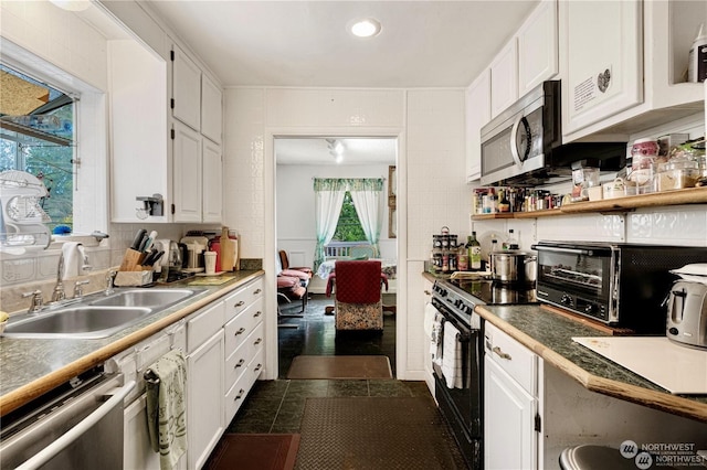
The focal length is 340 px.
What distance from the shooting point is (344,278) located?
3.99m

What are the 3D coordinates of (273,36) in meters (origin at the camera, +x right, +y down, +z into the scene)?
(-0.50, -1.23, 2.10)

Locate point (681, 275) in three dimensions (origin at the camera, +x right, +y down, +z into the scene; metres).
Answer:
(1.02, 0.13, 1.05)

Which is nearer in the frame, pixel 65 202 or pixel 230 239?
pixel 65 202

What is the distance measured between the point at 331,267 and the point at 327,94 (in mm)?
3463

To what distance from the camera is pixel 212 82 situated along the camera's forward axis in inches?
104

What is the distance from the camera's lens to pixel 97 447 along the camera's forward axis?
3.11 ft

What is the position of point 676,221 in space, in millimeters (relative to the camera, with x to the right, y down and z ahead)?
(1263, -54, 1319)

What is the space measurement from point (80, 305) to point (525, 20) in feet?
9.02

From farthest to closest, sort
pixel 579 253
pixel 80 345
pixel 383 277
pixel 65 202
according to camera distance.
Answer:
pixel 383 277 > pixel 65 202 > pixel 579 253 > pixel 80 345

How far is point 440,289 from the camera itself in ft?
7.34

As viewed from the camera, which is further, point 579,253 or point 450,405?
point 450,405

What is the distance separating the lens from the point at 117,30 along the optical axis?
184 centimetres

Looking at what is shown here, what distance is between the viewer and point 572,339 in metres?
1.15

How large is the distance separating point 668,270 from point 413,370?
2.11m

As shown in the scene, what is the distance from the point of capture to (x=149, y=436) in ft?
4.11

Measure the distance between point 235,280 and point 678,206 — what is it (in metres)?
2.31

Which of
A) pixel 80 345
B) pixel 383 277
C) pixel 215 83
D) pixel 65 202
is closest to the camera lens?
pixel 80 345

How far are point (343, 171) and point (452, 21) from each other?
471cm

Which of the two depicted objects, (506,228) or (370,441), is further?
(506,228)

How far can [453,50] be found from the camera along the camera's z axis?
2.28 m

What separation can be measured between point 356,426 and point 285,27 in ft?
8.30

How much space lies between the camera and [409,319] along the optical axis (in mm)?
2908
